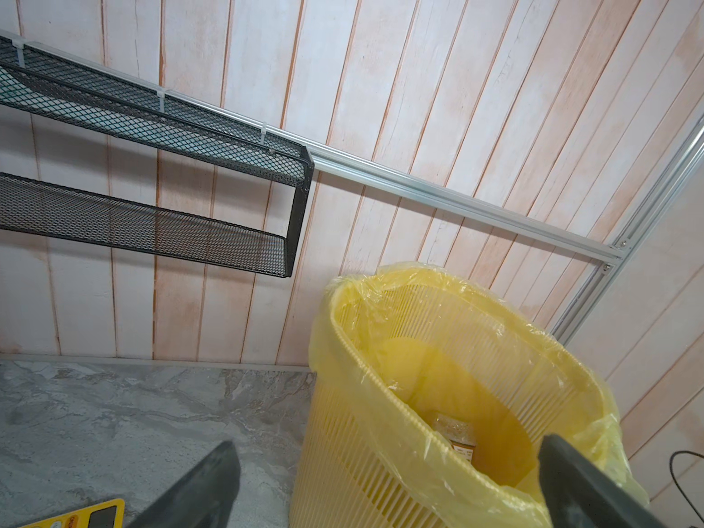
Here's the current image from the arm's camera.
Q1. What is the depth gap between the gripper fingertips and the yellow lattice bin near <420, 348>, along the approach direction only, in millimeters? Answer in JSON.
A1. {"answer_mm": 284}

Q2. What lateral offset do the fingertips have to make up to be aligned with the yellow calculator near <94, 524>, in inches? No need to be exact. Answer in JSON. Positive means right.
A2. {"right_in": -12}

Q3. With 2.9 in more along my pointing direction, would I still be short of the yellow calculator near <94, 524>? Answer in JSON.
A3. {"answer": true}

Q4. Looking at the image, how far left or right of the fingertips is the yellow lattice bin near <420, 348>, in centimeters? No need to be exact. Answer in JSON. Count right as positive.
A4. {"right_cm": 4}

